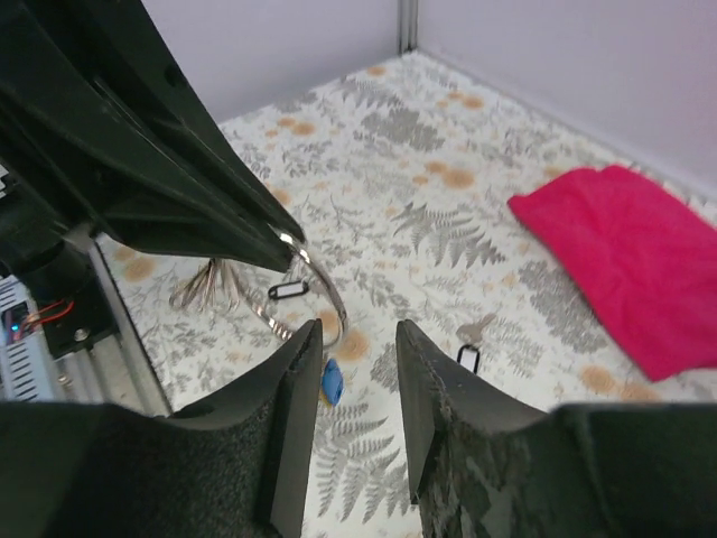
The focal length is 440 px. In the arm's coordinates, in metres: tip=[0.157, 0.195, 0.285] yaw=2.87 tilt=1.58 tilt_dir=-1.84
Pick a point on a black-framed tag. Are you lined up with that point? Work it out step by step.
Black-framed tag: at (286, 290)
Where the gripper would land if lowered straight down: (382, 513)
Error right in the image ≈ -0.107 m
Error up in the image ≈ 0.236 m
Image right, in the arm's axes = (cos(yaw), sin(yaw)) = (cos(2.87), sin(2.87)) = (-0.963, 0.268)
Image up, in the arm's axes = (-sin(yaw), cos(yaw)) = (-0.268, -0.963)
Move = error right * image right + error up * image up = -0.107 * (-0.963, 0.268) + 0.236 * (-0.268, -0.963) = (0.040, -0.256) m
New position = tip + move = (0.157, 0.195) + (0.040, -0.256) = (0.197, -0.061) m
Distance to move = sqrt(0.040^2 + (-0.256)^2) = 0.259 m
Lined up (within 0.02 m)? 0.259 >= 0.02, so no
